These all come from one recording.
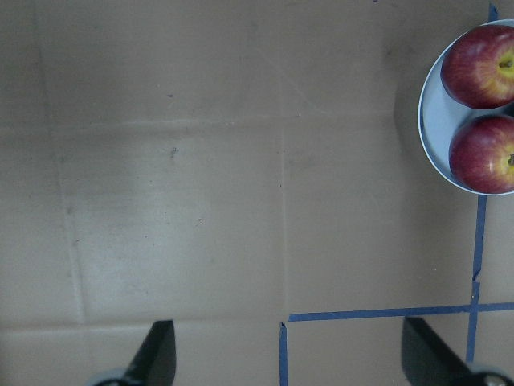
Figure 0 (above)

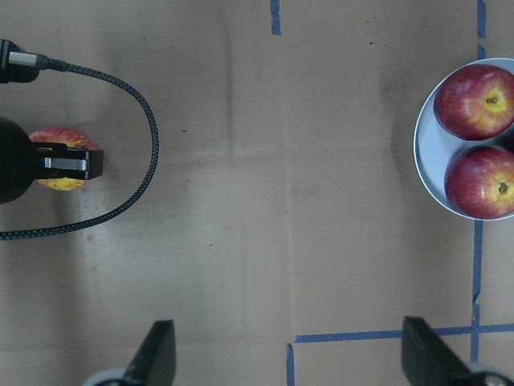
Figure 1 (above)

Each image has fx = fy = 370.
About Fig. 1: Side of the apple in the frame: right.
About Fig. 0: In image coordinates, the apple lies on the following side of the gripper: right.
